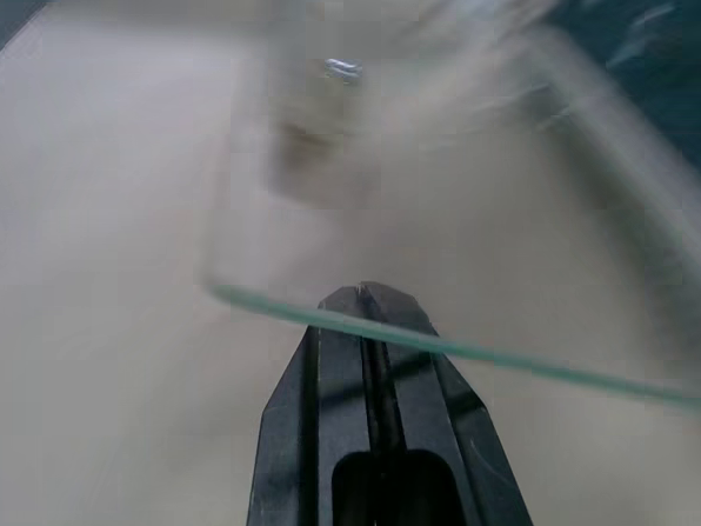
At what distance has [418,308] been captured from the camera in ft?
0.265

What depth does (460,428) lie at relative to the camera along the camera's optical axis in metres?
0.061

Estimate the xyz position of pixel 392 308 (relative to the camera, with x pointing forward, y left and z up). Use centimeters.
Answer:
(7.8, -0.7, -0.8)

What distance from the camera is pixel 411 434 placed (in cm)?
6.1

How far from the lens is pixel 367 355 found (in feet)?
0.230

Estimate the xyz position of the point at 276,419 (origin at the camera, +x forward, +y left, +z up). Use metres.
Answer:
(0.064, 0.010, -0.022)

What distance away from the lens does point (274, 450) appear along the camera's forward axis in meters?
0.061

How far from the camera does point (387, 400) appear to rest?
64 millimetres

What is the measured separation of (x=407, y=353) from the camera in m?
0.069

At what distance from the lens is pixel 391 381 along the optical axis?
6.6 cm

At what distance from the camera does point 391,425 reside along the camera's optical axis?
6.2 centimetres

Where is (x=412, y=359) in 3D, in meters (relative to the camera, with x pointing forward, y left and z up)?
(0.069, -0.009, -0.014)
